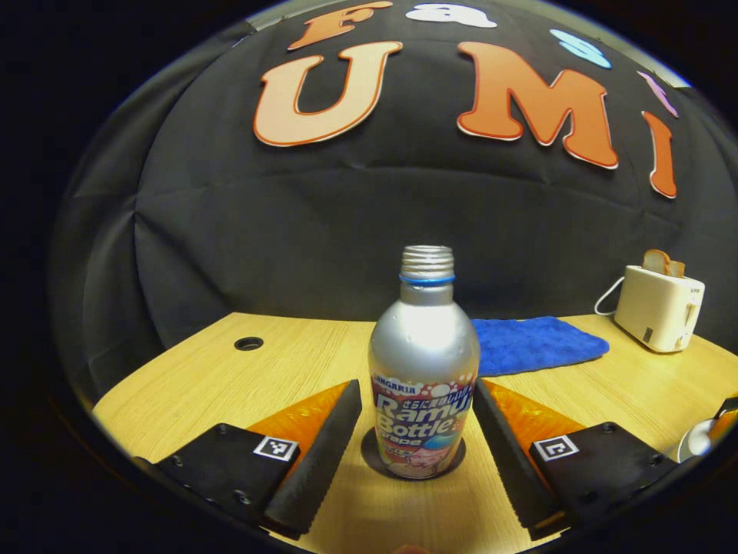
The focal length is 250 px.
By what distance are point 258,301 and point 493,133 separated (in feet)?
1.859

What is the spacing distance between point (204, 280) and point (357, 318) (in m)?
0.362

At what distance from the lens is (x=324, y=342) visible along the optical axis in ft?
1.254

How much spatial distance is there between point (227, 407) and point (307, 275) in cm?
29.2

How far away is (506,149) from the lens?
0.318 m

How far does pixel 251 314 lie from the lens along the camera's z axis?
19.07 inches

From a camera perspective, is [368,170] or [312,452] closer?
[312,452]

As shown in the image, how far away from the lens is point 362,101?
32.7cm

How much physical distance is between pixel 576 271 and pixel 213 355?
0.697m

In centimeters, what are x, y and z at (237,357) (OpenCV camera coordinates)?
(-20.8, 13.4, 32.0)

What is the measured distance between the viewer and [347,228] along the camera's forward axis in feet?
1.333

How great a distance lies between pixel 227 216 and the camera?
16.64 inches

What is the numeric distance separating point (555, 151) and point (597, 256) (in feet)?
0.914

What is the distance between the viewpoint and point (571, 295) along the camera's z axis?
15.51 inches

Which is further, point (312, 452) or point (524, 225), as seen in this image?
point (524, 225)

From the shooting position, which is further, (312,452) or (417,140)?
(417,140)

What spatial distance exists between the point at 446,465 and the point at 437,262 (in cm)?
16.3

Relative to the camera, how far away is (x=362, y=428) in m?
0.185

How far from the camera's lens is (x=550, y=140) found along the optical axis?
0.954 feet

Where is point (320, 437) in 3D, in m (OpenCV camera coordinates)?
(-0.026, 0.083, 0.090)

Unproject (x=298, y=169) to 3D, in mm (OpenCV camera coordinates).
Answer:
(-131, -212, 386)
